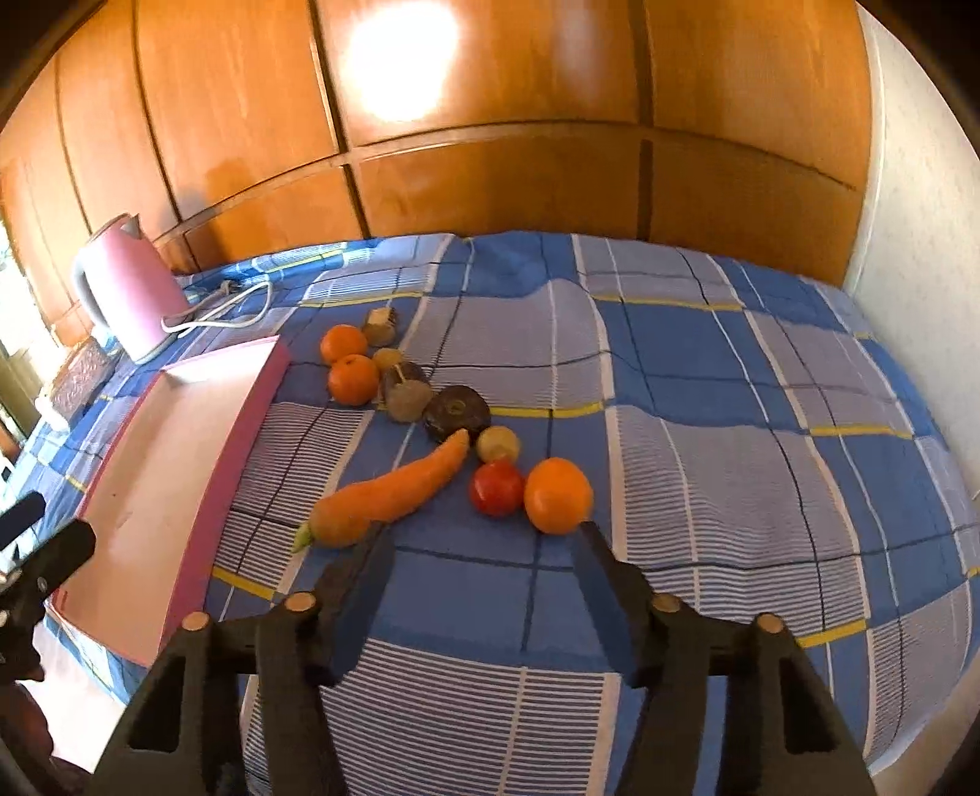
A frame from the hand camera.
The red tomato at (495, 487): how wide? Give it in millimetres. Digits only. 28
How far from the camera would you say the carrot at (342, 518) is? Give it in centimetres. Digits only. 18.3
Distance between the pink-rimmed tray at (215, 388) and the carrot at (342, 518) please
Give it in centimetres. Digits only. 25.4
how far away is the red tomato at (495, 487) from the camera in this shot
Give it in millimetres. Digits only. 191
